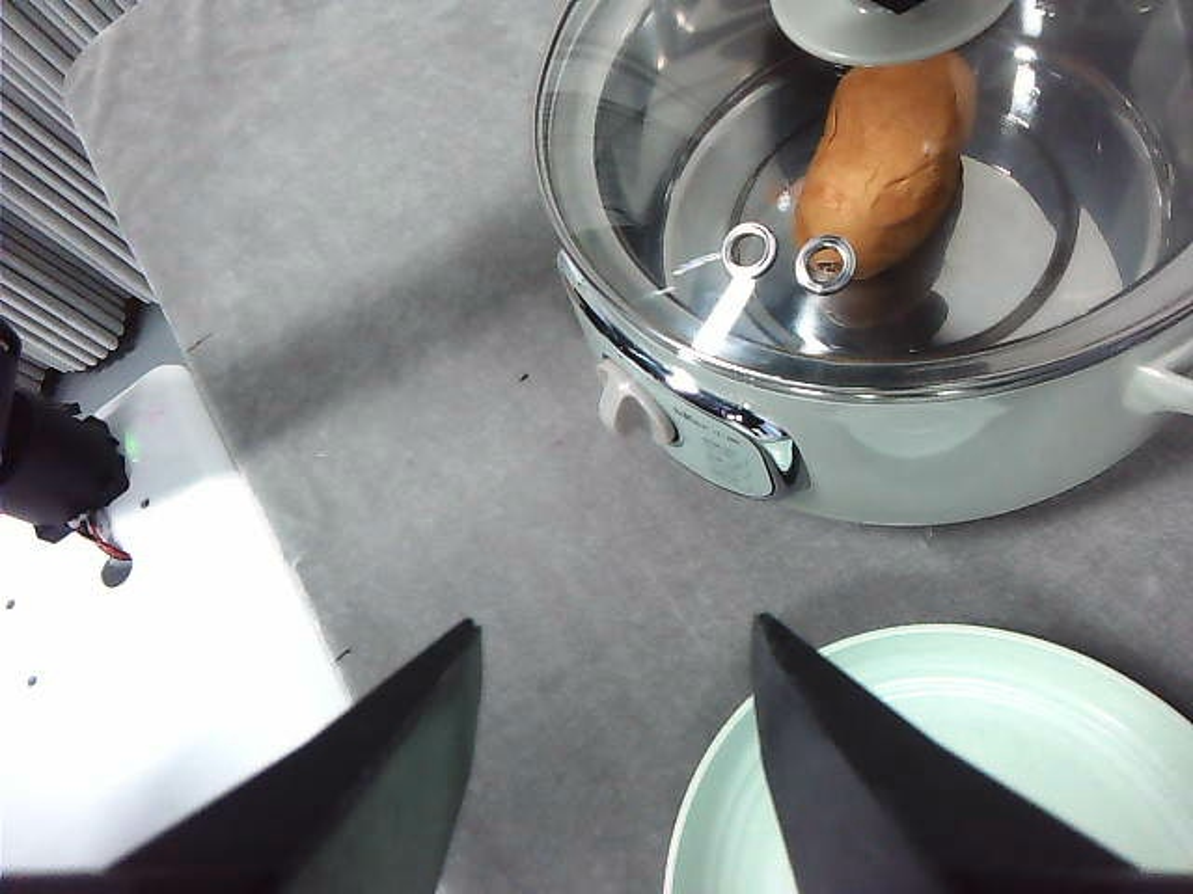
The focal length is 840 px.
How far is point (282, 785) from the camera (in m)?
0.08
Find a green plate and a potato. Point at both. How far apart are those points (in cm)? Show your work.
Green plate: at (1029, 708), depth ~ 30.2 cm
Potato: at (884, 176), depth ~ 29.3 cm
Difference in the image plane ~ 19.5 cm
Depth difference = 30.2 - 29.3 = 0.9 cm
Straight-line distance = sqrt(difference in the image plane**2 + depth difference**2) = sqrt(19.5**2 + 0.9**2) = 19.5 cm
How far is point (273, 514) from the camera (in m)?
0.43
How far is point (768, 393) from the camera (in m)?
0.24
